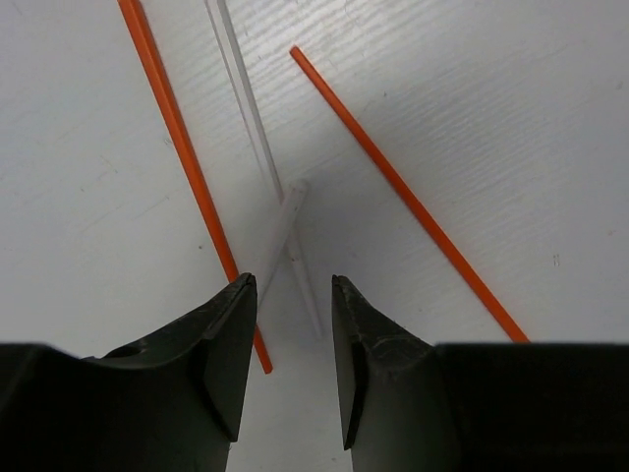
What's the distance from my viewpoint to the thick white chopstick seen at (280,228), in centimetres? about 18.6 cm
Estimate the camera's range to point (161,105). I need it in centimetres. about 16.8 cm
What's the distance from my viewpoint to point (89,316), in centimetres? about 21.0 cm
